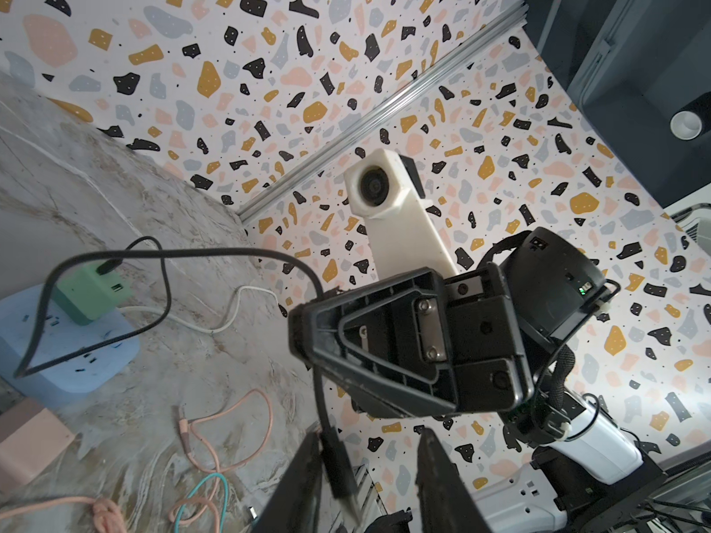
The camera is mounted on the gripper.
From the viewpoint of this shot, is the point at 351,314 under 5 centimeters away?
no
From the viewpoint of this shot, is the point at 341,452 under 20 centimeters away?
yes
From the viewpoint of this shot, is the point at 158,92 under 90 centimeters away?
yes
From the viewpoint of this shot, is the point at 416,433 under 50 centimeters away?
no
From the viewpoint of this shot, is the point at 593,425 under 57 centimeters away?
yes
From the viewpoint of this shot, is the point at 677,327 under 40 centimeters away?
no
